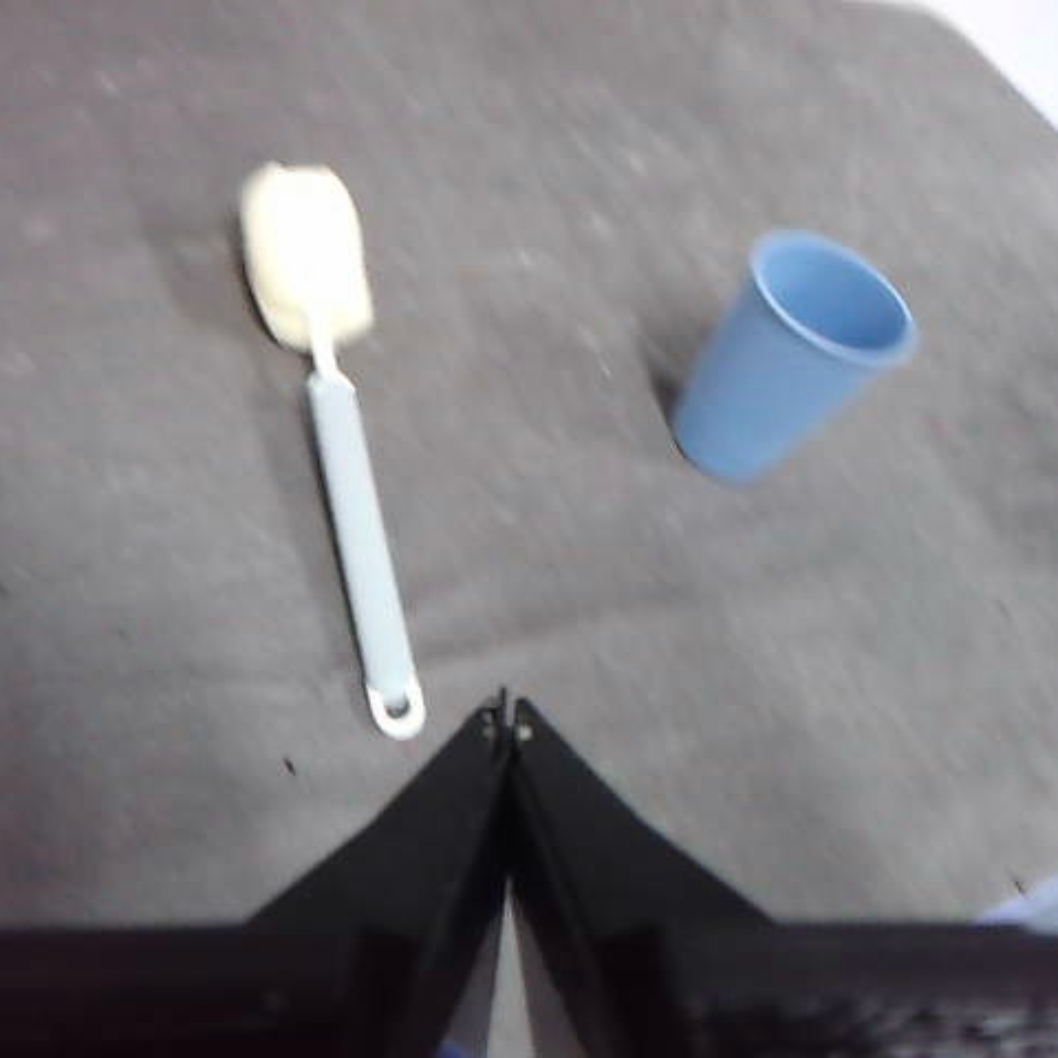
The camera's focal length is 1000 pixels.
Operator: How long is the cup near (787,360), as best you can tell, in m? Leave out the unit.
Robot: 0.124
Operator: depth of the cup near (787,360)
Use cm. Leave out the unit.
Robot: 43.6
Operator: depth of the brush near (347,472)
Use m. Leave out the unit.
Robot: 0.415
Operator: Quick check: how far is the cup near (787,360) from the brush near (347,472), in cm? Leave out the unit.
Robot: 19.6
